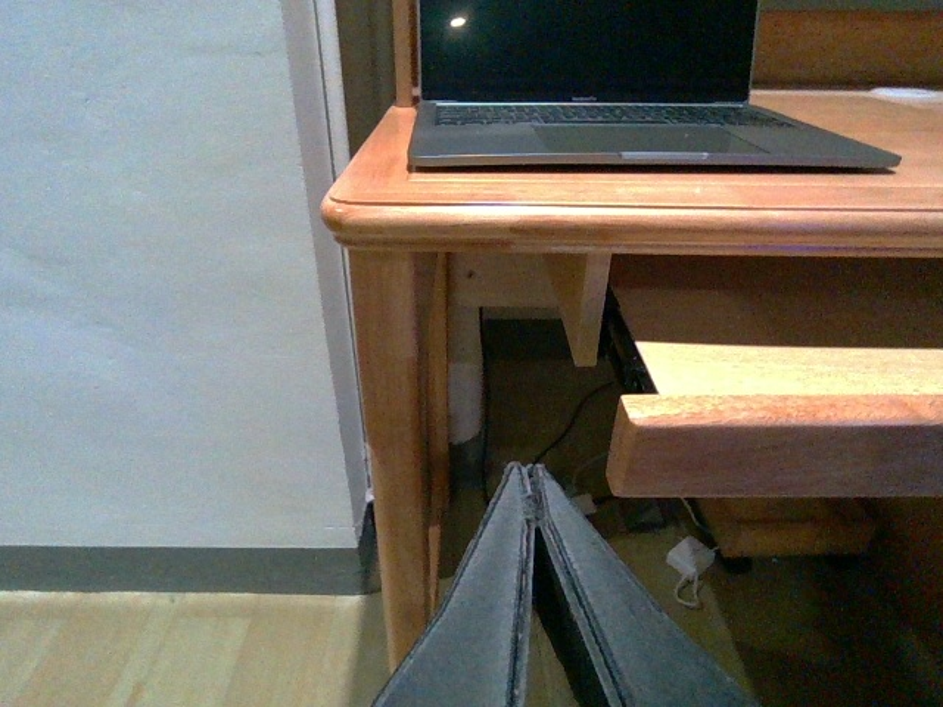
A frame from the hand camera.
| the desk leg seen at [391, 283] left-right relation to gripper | left |
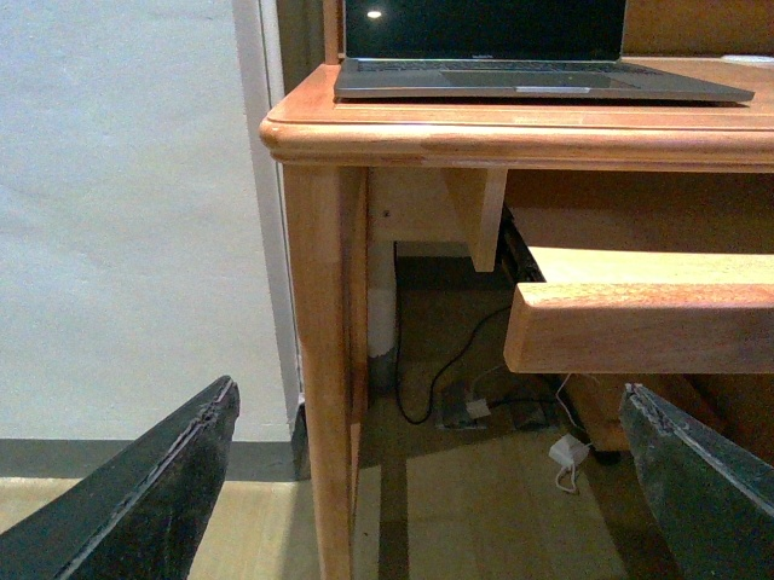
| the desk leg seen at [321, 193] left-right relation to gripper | left |
